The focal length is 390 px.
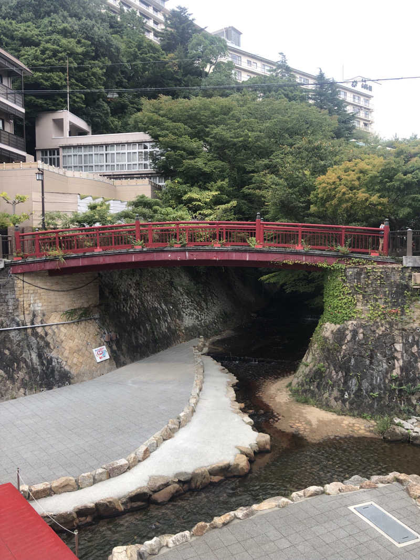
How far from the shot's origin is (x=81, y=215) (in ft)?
76.9

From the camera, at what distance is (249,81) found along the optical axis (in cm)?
5303

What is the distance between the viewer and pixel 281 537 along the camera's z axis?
7.85 metres

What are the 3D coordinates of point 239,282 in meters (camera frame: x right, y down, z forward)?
(2.89, 0.21, 38.34)

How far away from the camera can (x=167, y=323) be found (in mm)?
25688

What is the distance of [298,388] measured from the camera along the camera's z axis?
17.1 meters

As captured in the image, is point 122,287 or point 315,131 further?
point 315,131

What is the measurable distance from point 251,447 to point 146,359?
10941 mm

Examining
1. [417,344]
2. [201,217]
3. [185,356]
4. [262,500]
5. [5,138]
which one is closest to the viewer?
[262,500]

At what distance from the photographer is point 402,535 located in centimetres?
780

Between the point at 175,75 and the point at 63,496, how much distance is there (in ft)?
175

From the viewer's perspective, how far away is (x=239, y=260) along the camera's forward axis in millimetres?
17453

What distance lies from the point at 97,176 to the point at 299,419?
1083 inches

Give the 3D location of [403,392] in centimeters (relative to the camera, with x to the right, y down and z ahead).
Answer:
(725, 422, 1445)

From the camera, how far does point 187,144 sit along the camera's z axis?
102 ft

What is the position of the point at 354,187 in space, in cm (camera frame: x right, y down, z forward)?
(711, -456, 1905)

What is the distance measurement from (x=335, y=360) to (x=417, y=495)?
681cm

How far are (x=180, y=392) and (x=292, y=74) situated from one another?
55827 mm

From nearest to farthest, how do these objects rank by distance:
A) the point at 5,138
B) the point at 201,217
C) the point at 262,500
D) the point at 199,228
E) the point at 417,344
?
1. the point at 262,500
2. the point at 417,344
3. the point at 199,228
4. the point at 201,217
5. the point at 5,138

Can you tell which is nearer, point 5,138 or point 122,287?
point 122,287

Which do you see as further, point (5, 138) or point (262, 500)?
point (5, 138)

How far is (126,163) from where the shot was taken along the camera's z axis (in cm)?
4000

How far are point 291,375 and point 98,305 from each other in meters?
10.8
